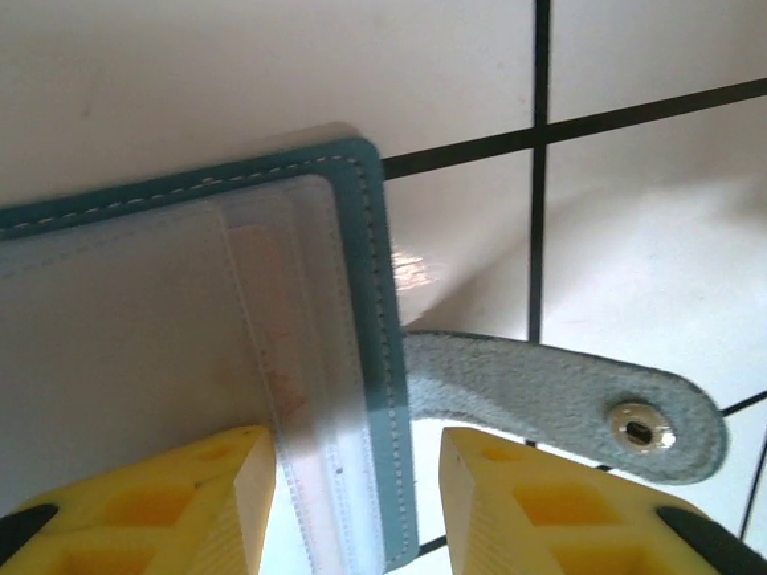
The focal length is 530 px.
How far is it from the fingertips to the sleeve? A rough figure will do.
Looks like 4 centimetres.

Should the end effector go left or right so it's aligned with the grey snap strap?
Right.

